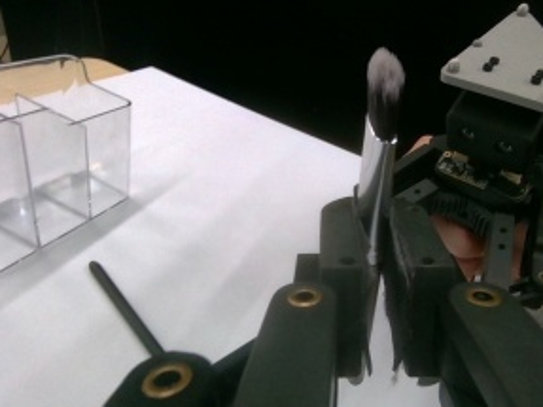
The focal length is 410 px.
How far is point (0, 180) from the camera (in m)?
0.226
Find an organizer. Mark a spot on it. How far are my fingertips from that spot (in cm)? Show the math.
Where the fingertips would meet: pixel (366, 234), depth ≈ 11.4 cm
Organizer: pixel (31, 127), depth ≈ 22.9 cm
Forward = object depth - fingertip depth = 22.9 - 11.4 = 11.5 cm
Right of the fingertips ≈ -17.9 cm
Down from the fingertips ≈ -5.2 cm
Distance = √(forward² + right² + down²) = √(11.5² + (-17.9)² + (-5.2)²) = 21.9 cm
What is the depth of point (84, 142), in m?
0.269
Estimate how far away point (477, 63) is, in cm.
19.0
